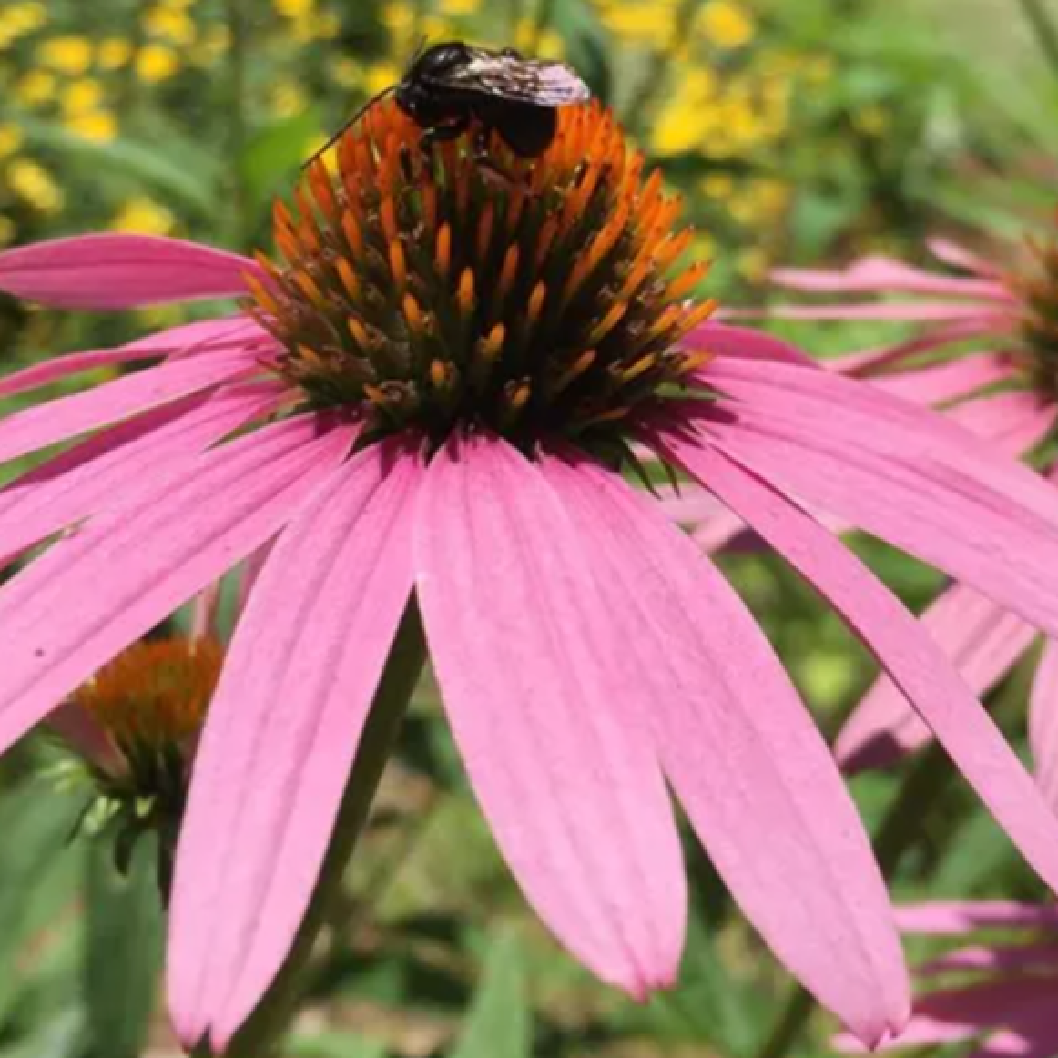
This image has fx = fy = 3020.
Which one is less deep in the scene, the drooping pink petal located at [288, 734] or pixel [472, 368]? The drooping pink petal located at [288, 734] is closest.
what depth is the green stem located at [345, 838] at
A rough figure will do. I'd estimate 0.21 m.
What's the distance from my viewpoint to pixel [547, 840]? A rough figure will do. The camera is 0.19 m from pixel [547, 840].
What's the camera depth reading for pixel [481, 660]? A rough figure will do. Roughly 0.20 m from the viewpoint.
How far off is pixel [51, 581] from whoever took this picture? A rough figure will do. Approximately 0.21 m.
